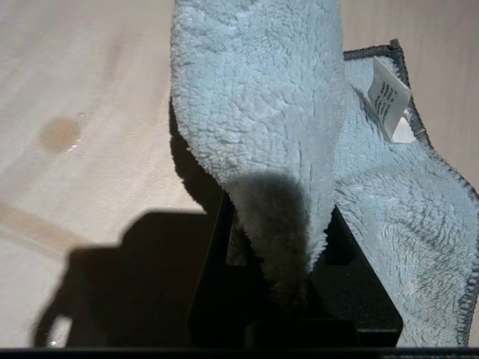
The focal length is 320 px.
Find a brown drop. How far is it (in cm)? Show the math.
Pixel: (60, 133)
Endpoints: (46, 150), (74, 119)
Size in pixels = √((74 - 46)² + (150 - 119)²) = 42 px
Real size ≈ 1.5 cm
Distance from the camera = focal length · real size / size in pixels = 320 · 1.5 / 42 = 11.4 cm
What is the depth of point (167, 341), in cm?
11.8
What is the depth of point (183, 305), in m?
0.121
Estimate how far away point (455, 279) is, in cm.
13.4
